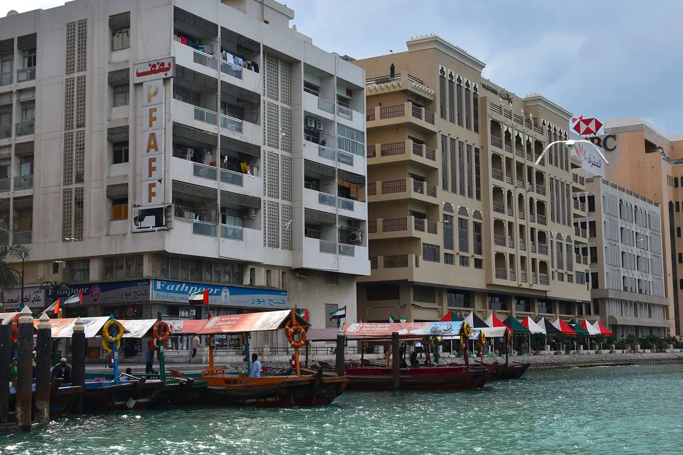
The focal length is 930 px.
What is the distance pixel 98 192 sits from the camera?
54.5 metres

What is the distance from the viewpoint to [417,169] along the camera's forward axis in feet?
247

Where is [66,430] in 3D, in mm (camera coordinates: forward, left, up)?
(29996, 8739, -6457)

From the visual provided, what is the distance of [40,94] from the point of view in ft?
189

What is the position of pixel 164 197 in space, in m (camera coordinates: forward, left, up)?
(52.30, 9.87, 1.65)

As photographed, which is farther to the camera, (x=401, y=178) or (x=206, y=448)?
(x=401, y=178)

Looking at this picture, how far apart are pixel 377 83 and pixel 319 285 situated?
65.3 feet

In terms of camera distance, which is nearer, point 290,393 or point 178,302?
point 290,393

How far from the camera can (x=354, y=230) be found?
68344 mm

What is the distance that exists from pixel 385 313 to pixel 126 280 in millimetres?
26810

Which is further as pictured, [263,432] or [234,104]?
[234,104]

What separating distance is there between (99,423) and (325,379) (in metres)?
9.61

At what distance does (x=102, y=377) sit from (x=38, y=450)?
17680mm

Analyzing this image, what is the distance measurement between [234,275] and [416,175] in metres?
22.3

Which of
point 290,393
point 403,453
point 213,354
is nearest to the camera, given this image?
point 403,453

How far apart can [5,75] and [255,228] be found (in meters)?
18.4

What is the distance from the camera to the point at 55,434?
95.0 ft

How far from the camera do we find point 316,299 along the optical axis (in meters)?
64.9

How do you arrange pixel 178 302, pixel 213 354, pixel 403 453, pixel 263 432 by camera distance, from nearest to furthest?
pixel 403 453 → pixel 263 432 → pixel 213 354 → pixel 178 302

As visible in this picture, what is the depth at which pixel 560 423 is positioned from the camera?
31867 millimetres

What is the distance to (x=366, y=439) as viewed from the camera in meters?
27.6

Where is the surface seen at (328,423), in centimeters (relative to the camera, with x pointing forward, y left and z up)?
(3197, 44, -674)

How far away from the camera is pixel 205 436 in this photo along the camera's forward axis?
28.8 m
